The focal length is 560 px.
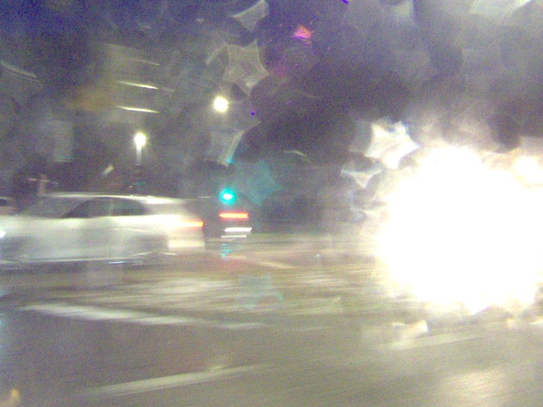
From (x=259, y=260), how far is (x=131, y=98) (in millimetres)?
5633

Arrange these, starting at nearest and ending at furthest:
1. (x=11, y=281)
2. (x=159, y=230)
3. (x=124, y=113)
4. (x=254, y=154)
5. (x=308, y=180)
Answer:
(x=124, y=113) < (x=11, y=281) < (x=159, y=230) < (x=308, y=180) < (x=254, y=154)

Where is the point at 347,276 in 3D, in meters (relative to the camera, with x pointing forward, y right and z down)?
(9.52, 1.22, 1.16)

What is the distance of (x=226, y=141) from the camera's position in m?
41.5

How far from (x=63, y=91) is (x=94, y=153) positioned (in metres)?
1.00

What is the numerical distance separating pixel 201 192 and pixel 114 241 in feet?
103

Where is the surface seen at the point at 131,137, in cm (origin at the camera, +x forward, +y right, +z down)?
(746, -194, -88)

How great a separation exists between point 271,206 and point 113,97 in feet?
228

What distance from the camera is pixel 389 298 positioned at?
7714 mm

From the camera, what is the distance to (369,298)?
7.64m

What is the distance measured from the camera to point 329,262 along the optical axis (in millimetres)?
11064

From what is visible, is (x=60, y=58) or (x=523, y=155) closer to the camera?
(x=60, y=58)

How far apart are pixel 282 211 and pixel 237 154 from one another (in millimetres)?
36312

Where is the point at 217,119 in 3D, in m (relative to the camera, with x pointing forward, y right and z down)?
(41.38, -4.12, -6.02)

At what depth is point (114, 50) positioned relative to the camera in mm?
7498

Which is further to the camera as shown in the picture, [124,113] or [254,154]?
[254,154]

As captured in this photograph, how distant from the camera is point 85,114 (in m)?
7.81

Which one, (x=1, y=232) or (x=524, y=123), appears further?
(x=524, y=123)

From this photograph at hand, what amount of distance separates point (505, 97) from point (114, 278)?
7.96m

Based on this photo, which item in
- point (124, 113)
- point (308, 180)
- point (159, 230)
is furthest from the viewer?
point (308, 180)

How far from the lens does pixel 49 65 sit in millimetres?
7774

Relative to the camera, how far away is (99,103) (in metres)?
7.65

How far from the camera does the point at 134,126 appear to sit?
760 cm
